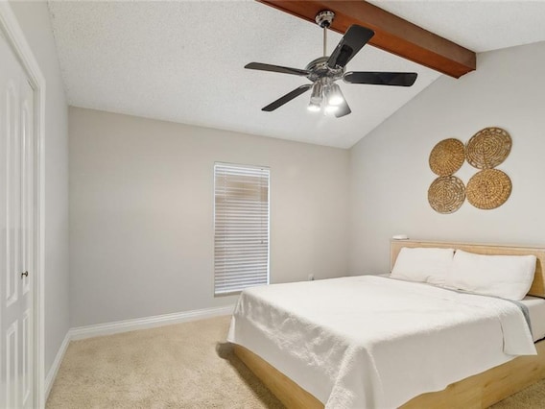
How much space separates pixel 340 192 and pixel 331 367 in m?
3.51

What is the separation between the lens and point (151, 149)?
360 centimetres

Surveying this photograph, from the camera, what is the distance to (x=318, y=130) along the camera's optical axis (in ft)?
14.4

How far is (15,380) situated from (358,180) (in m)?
4.40

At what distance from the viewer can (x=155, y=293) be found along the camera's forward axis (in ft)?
11.7

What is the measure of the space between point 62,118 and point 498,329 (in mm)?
3889

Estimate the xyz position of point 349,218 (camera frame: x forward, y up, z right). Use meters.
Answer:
(4.99, -0.22, 1.22)

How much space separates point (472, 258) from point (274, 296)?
192 cm

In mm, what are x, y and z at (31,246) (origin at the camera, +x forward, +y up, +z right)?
(1856, -250, -1443)

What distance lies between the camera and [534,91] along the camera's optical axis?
115 inches

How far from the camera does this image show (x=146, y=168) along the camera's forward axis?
3558 millimetres

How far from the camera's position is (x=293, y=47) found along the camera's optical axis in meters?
2.83

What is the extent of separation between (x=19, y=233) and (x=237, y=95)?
240 cm

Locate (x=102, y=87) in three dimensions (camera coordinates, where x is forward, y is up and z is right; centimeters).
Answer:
(303, 113, -166)

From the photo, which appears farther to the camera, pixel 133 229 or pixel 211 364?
pixel 133 229

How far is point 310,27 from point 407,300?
2354mm

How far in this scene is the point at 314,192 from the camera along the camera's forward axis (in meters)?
4.73

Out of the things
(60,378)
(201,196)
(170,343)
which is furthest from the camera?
(201,196)

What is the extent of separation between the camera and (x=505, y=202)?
10.1 ft

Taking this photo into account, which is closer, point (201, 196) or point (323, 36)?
point (323, 36)

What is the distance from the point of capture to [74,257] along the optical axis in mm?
3182

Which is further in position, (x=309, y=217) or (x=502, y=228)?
(x=309, y=217)

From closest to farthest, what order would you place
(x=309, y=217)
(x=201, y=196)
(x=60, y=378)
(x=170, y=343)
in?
(x=60, y=378) → (x=170, y=343) → (x=201, y=196) → (x=309, y=217)
